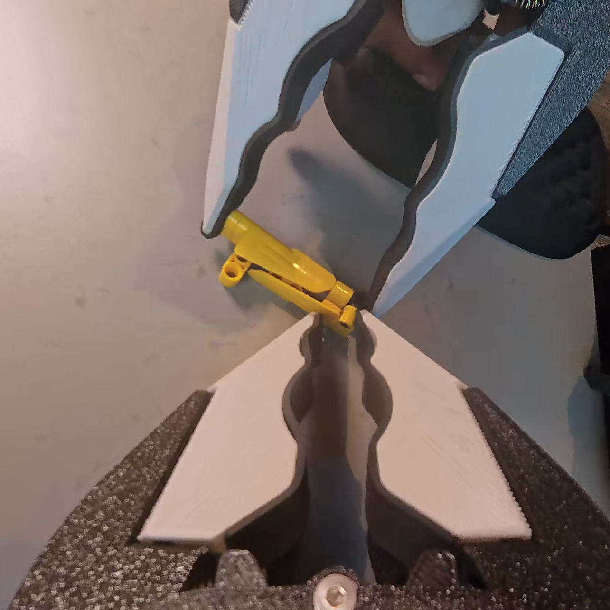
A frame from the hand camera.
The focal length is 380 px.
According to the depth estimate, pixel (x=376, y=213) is 19 centimeters from the camera.
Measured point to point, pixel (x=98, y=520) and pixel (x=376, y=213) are 17 centimeters apart.
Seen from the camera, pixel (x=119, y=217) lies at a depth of 16 centimeters.
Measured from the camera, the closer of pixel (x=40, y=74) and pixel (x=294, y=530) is pixel (x=294, y=530).
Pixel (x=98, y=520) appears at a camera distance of 7 centimeters.
